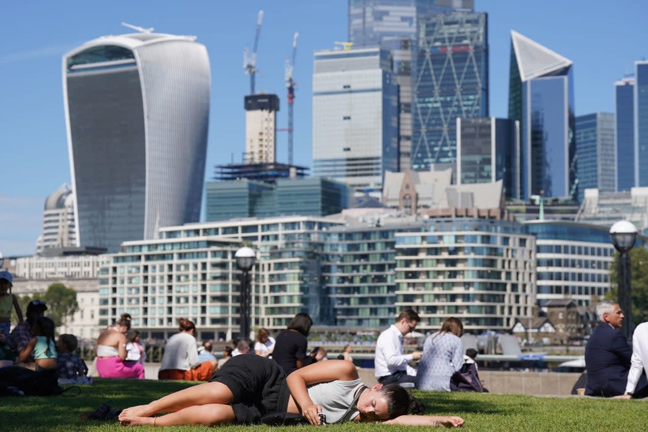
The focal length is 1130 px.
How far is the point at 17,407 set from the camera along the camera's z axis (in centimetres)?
1324

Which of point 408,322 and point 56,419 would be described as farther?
point 408,322

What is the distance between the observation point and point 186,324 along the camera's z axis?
23014mm

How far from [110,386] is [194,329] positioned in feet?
15.8

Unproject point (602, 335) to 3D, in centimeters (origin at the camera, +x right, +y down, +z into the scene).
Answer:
(451, 194, 1821)

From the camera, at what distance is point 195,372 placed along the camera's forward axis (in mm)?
23408

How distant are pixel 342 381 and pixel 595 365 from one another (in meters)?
8.33

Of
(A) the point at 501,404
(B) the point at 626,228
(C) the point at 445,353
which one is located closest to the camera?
(A) the point at 501,404

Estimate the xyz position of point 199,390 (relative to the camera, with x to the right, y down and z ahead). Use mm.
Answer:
(-1249, 1746, 11290)

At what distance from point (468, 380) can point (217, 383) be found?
10399 mm

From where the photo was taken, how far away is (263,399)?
11656mm

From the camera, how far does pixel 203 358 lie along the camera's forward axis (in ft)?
92.8

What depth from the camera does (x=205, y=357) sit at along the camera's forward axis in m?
28.5

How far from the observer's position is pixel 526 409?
15635 mm

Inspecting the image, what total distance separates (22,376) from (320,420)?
5.52 m

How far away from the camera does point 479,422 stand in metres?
13.1

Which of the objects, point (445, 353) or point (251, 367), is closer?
point (251, 367)

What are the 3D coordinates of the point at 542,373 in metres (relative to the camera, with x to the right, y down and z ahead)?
(5.33, 3.84, 27.47)

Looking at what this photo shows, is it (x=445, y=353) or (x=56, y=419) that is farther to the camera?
(x=445, y=353)

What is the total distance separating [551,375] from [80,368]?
41.0 feet

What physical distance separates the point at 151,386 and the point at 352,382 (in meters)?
7.92

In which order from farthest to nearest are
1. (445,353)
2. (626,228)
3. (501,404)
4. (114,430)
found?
(626,228) > (445,353) > (501,404) > (114,430)

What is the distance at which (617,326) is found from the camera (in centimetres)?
1815
